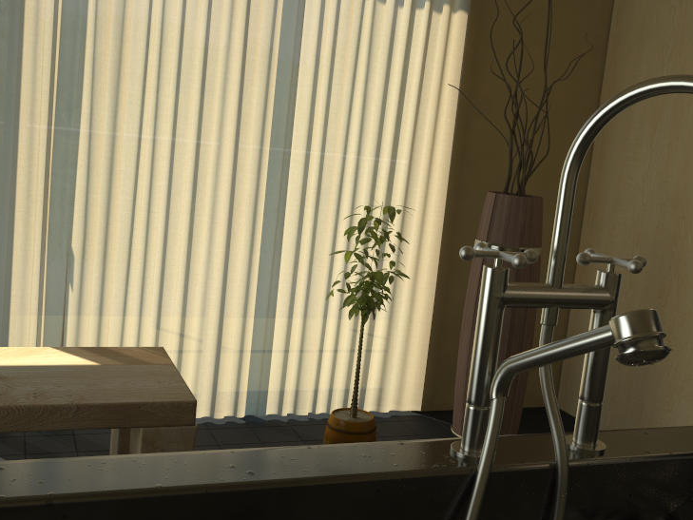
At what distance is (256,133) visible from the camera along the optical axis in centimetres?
303

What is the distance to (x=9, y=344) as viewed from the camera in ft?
9.29

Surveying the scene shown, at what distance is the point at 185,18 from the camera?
285 centimetres

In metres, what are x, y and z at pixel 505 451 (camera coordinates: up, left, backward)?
(-0.23, -0.19, -1.02)

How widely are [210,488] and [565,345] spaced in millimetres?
389

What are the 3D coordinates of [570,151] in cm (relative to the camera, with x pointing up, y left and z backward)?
(13, -26, -97)

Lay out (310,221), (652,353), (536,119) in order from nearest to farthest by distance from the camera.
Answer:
(652,353)
(536,119)
(310,221)

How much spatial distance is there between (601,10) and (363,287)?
1777 mm

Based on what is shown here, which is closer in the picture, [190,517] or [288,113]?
[190,517]

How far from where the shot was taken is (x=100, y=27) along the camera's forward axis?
276 centimetres

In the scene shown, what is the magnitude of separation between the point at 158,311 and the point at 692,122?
2.06 m

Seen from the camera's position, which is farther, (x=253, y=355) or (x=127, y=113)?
(x=253, y=355)

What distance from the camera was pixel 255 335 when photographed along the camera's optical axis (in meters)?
3.16

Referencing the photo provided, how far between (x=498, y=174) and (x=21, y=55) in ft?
6.07

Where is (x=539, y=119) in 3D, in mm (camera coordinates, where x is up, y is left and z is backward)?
(585, -803, -3484)

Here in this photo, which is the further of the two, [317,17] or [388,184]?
[388,184]

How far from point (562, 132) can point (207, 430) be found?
188 centimetres

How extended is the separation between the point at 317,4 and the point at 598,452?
91.9 inches

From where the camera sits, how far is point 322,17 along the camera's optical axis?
9.91 feet

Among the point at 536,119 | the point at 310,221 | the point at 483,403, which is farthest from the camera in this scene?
the point at 310,221

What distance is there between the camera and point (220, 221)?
303cm

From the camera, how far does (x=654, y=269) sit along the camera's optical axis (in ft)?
10.6

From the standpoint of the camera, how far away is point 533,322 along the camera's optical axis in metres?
2.70
